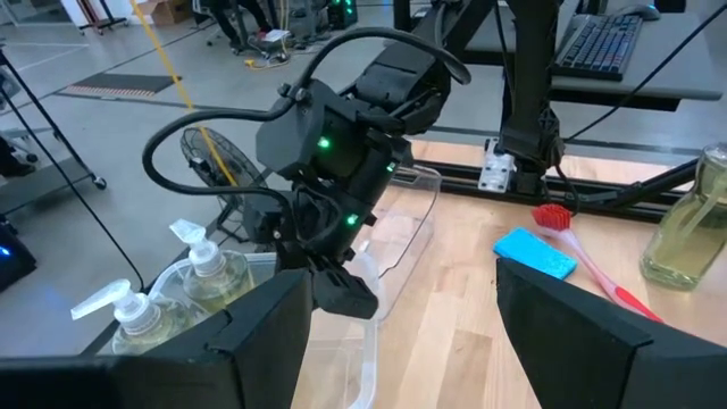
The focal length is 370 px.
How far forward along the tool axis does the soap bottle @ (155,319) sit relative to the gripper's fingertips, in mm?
153
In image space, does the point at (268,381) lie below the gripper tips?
yes
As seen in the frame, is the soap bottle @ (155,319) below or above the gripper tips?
below
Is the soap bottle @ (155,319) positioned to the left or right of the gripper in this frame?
left
